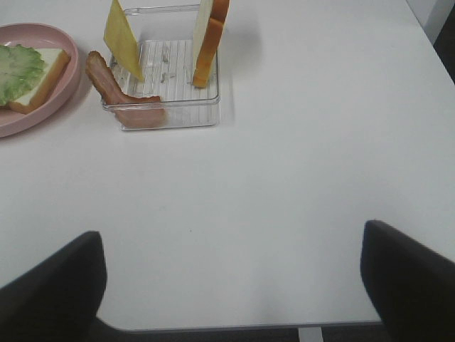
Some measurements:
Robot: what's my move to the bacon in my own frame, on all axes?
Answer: 13.4cm left, 2.0cm up and 29.7cm forward, gripper frame.
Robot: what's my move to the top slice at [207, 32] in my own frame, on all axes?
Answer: 1.5cm left, 6.1cm up and 32.8cm forward, gripper frame.
